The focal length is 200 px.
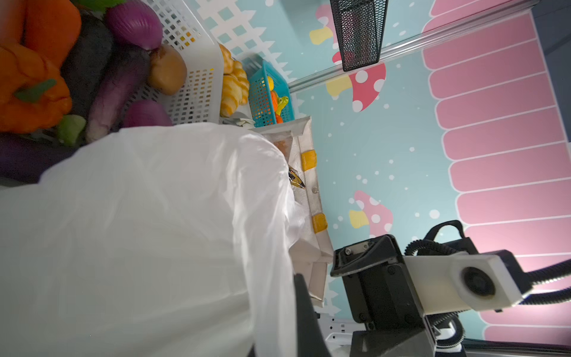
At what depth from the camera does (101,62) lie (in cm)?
25.4

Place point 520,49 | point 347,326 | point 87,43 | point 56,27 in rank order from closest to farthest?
point 56,27 → point 87,43 → point 347,326 → point 520,49

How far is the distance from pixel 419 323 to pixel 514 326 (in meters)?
0.844

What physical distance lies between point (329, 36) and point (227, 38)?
0.321 meters

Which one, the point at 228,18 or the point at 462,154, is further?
the point at 462,154

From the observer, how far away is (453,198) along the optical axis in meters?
0.694

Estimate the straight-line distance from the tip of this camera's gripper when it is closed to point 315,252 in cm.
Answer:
37.2

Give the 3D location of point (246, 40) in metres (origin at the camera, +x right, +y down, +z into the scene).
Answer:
(-0.126, -0.363, 0.590)

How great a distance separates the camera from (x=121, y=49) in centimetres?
28.3

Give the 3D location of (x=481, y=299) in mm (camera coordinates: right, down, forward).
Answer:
(149, 92, 154)

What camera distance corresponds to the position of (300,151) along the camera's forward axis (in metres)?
0.423

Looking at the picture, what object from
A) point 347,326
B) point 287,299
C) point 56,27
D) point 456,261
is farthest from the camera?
point 347,326

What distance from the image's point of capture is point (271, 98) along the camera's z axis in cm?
65.9

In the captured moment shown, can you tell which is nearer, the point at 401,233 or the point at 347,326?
the point at 347,326

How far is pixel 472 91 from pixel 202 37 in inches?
33.49

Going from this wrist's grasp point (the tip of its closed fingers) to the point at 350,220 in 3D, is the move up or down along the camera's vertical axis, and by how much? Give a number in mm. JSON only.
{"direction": "down", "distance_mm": 129}

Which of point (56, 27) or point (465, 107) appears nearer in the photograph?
point (56, 27)

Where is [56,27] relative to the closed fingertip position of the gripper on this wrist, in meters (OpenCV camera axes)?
(-0.248, -0.196, 0.119)

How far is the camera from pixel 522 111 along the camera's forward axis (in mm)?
638

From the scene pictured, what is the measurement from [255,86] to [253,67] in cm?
9.5

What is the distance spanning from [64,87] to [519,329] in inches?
47.00

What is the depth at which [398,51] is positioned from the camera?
748 millimetres

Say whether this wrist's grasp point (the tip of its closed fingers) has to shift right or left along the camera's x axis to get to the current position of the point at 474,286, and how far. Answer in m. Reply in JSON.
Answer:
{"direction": "right", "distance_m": 0.149}

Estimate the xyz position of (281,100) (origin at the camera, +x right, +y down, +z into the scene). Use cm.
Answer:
(-2.9, -24.7, 73.1)

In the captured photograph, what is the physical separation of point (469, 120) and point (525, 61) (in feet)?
0.732

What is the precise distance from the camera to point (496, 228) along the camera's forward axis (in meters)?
0.654

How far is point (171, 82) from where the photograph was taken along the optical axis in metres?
0.345
